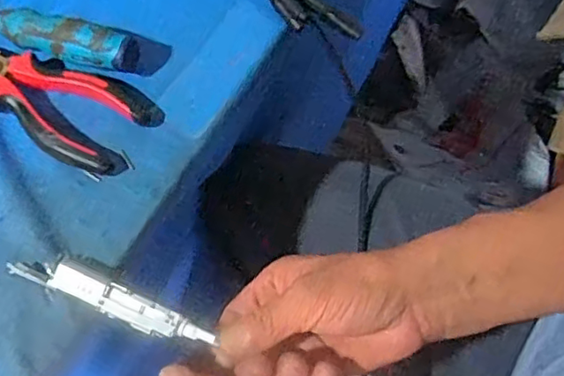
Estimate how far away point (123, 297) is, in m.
0.354
